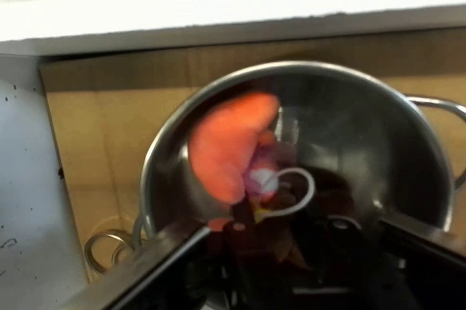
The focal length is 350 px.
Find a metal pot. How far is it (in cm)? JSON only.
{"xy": [356, 128], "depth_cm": 16.7}
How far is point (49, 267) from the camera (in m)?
0.20
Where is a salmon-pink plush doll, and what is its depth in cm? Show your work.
Pixel: (231, 143)
Edges: (188, 148), (274, 150)
Apparent span = sqrt((274 - 188)^2 + (150 - 148)^2) = 86 px
True span: about 4.1 cm
Distance = focal length * true span / apparent span = 350 * 4.1 / 86 = 16.7 cm
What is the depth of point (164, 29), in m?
0.12
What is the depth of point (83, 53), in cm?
18.7
